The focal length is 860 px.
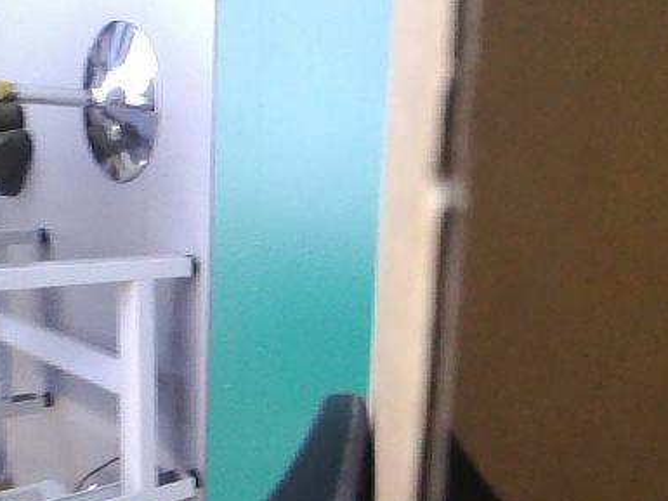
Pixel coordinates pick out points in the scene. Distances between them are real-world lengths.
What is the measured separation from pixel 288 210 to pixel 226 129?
3.23 inches

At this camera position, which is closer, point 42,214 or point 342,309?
point 342,309

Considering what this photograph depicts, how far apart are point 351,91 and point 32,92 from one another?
2390mm

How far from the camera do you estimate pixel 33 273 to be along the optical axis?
82.91 inches

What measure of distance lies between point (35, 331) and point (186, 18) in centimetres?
118.0

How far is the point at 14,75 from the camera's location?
3.142 m

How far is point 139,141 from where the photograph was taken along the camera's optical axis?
252.9 centimetres

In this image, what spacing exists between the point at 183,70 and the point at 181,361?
2.656 feet

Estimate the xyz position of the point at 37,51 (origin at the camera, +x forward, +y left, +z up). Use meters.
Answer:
(3.002, 1.016, 0.688)

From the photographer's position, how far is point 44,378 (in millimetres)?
3032

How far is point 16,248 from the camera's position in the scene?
313.6 cm

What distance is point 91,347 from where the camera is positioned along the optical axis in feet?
8.524

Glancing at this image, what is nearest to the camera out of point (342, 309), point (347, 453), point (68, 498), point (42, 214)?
point (347, 453)

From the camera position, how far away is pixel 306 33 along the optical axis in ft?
1.608

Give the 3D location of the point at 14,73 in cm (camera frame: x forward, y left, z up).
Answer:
(314.2, 114.2, 63.7)

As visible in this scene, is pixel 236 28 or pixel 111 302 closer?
pixel 236 28

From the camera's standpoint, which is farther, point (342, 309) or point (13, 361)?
point (13, 361)

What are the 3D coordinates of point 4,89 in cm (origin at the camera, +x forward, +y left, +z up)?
(258.8, 97.0, 47.8)

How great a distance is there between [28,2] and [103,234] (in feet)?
3.087

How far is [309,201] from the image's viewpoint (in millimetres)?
494

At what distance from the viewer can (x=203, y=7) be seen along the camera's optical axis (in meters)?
2.267

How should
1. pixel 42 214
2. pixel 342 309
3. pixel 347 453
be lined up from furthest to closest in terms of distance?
1. pixel 42 214
2. pixel 342 309
3. pixel 347 453

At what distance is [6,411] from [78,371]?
68.3cm
